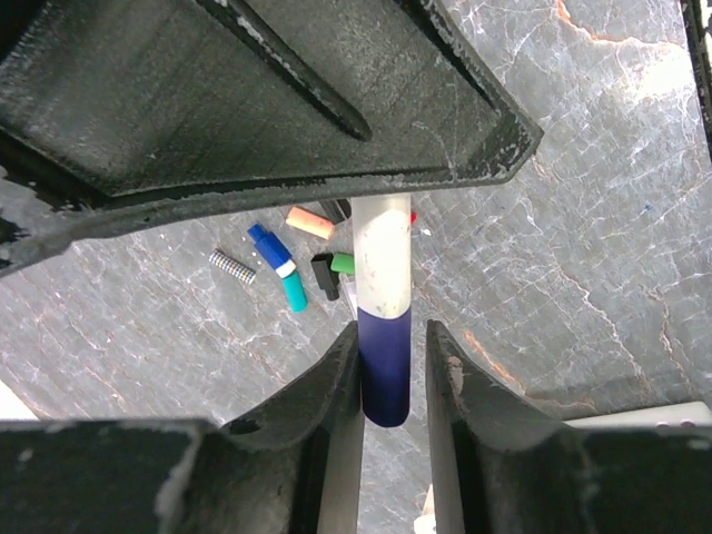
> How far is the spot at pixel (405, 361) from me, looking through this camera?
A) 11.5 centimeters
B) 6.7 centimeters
A
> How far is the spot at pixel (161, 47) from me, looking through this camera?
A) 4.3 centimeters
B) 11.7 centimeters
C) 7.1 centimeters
C
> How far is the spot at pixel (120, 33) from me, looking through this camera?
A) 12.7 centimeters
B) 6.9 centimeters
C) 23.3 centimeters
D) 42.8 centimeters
B
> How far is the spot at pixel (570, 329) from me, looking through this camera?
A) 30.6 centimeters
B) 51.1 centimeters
A
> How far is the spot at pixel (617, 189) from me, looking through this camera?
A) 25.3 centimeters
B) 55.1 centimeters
A
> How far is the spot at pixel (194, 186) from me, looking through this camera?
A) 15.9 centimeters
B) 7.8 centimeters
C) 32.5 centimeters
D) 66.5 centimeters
B
